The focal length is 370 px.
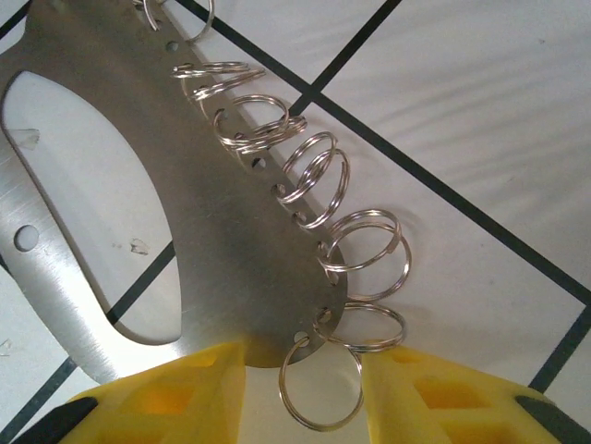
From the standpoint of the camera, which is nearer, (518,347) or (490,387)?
(490,387)

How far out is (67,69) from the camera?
0.121m

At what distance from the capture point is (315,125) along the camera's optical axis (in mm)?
112

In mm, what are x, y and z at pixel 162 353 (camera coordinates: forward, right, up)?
(102, -37, -36)

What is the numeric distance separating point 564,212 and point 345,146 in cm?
6.4

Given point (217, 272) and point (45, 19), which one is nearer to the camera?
point (217, 272)

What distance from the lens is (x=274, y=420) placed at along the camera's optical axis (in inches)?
3.81

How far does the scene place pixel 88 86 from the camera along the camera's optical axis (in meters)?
0.119

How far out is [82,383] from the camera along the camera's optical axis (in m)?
0.102

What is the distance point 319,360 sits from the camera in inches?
3.88

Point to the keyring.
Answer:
(223,130)

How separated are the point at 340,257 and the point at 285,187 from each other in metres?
0.026

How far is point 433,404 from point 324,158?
0.229ft

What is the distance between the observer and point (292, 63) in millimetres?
116

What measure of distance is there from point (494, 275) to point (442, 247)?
0.61 inches

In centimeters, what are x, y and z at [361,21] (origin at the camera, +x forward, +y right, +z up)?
(11.7, 2.1, 6.6)

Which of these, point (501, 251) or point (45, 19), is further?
point (45, 19)

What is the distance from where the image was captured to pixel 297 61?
116mm
